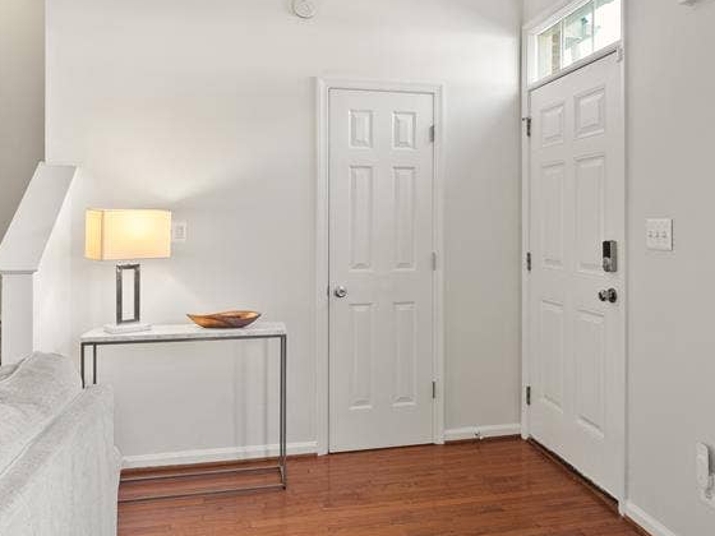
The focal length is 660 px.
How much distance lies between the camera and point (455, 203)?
144 inches

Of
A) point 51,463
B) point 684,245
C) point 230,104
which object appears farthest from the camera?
point 230,104

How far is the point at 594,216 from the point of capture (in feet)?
9.64

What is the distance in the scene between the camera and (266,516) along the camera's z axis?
115 inches

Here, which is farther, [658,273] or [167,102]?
[167,102]

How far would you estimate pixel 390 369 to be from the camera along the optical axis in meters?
3.64

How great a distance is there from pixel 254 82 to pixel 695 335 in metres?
2.43

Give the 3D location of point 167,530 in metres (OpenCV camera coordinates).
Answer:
(-0.77, 1.07, 2.82)

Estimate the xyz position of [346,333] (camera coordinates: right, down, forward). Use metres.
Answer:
(-0.05, 0.35, 3.58)

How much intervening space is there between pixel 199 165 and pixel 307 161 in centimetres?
55

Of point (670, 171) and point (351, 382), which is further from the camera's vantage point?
point (351, 382)

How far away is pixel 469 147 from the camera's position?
3647 mm

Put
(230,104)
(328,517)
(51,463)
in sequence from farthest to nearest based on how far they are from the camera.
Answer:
(230,104)
(328,517)
(51,463)

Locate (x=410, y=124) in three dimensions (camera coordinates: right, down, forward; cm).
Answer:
(30, -80, 358)

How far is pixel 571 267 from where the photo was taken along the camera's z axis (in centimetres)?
318

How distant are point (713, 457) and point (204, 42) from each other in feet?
9.72

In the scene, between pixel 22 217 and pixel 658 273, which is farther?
pixel 22 217

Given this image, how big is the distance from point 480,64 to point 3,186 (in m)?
2.90

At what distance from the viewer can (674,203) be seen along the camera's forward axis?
238cm

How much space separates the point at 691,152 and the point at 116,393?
2876 millimetres

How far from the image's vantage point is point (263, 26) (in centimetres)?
344

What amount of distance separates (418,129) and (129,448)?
2.24 metres

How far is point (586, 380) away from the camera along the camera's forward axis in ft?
10.1
